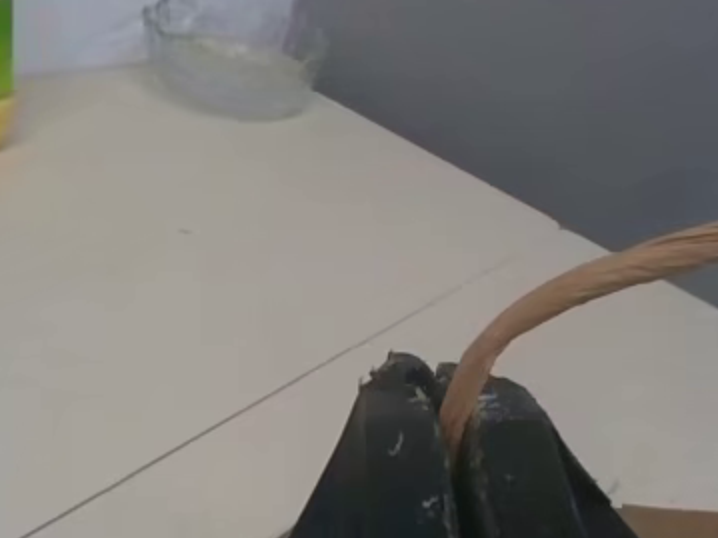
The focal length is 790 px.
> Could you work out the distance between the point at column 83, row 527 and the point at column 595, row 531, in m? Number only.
0.287
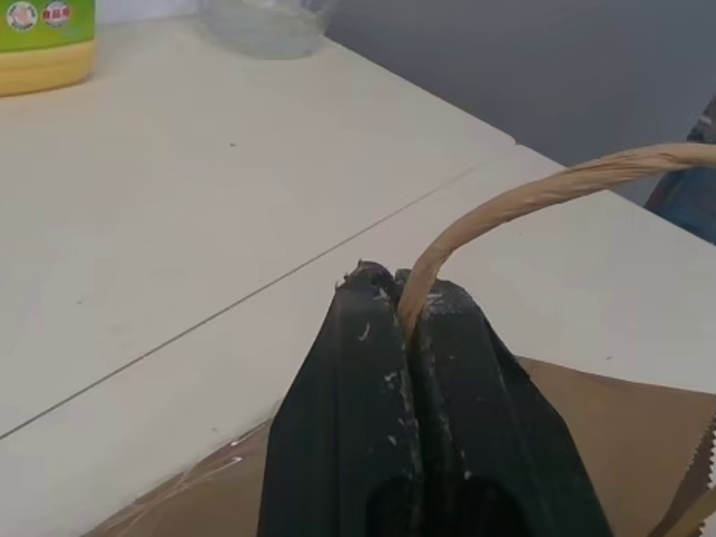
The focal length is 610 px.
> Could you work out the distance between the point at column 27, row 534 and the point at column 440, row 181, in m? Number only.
0.415
